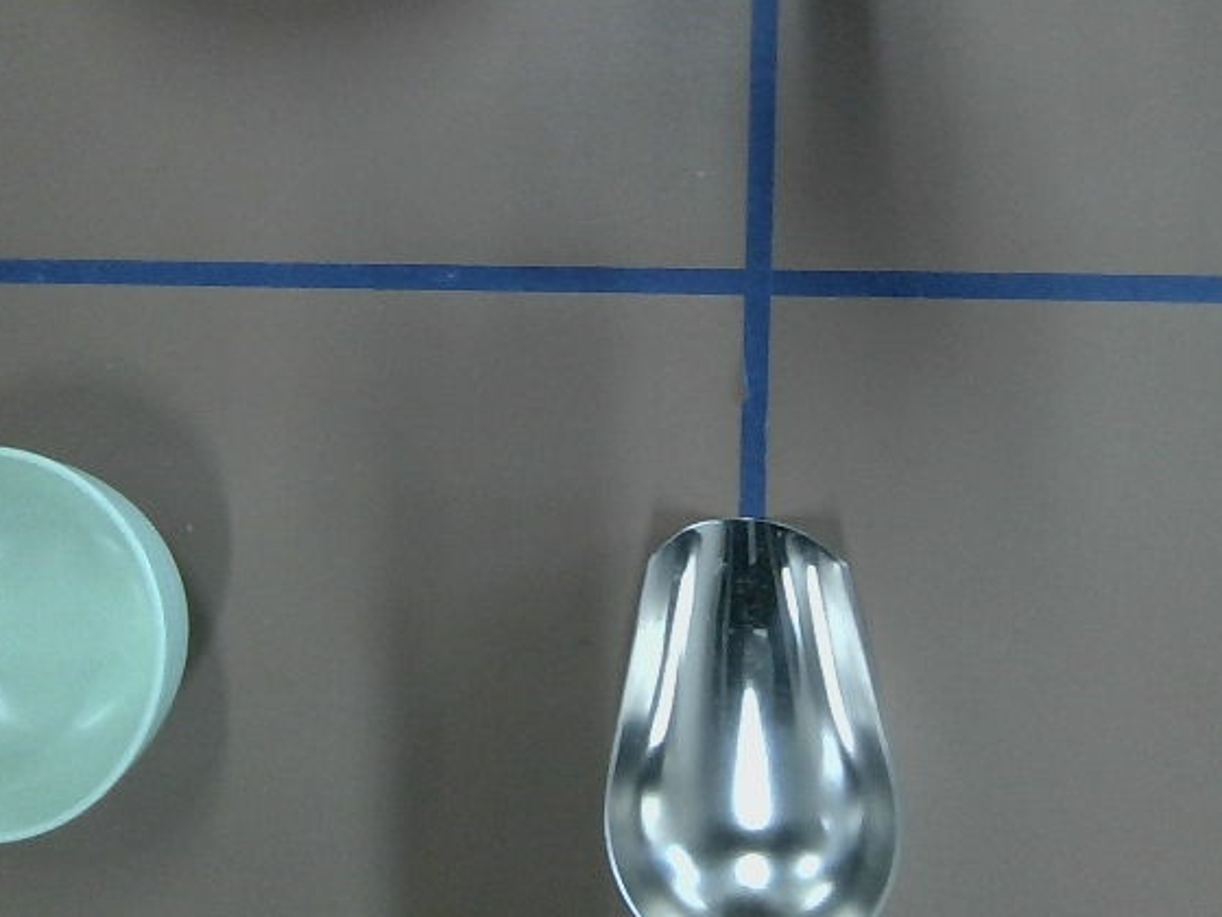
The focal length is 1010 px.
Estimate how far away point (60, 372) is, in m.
0.376
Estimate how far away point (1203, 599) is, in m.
0.327
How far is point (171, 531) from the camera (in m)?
0.367
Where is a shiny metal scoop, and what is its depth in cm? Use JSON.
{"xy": [751, 793], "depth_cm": 32.2}
